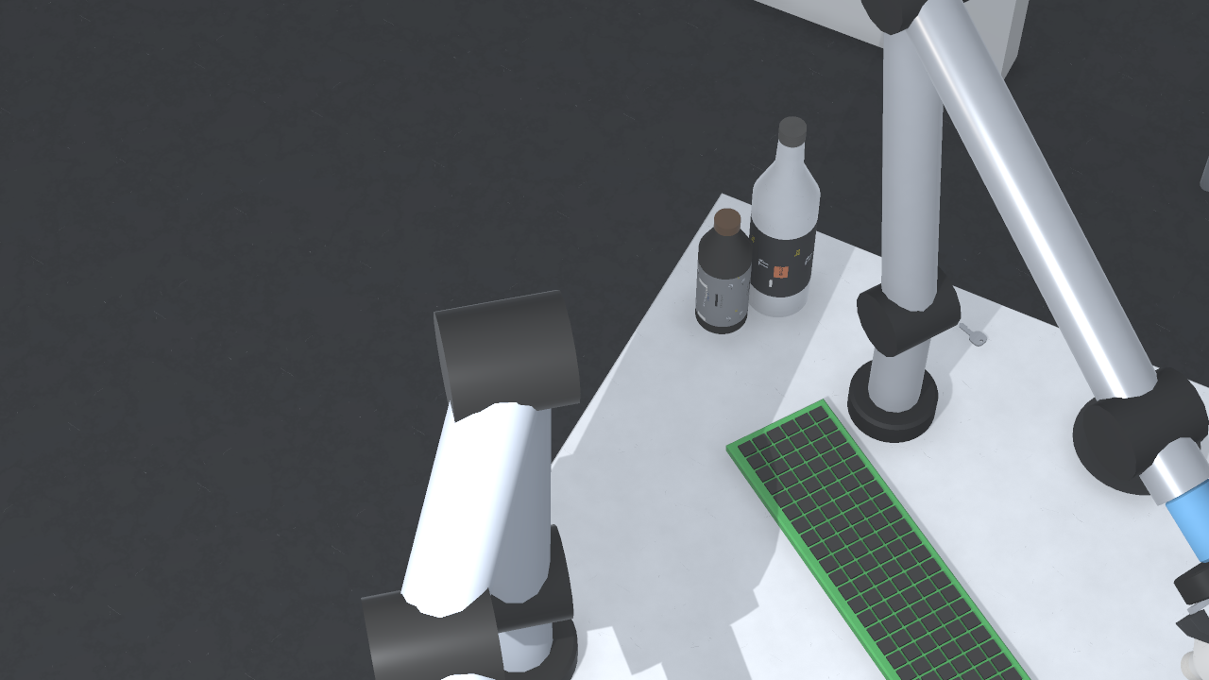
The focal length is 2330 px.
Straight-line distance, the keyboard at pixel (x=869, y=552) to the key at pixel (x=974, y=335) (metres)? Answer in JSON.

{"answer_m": 0.33}

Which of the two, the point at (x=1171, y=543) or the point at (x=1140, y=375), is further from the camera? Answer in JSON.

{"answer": "point at (x=1171, y=543)"}

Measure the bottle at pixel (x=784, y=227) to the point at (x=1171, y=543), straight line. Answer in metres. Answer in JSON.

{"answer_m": 0.55}

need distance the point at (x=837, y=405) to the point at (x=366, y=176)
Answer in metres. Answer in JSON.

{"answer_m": 1.40}

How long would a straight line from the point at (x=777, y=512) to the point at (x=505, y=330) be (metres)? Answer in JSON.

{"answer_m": 0.76}

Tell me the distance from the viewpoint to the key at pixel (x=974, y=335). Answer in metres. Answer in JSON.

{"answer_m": 2.73}

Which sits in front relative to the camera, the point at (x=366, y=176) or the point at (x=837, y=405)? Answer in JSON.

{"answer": "point at (x=837, y=405)"}

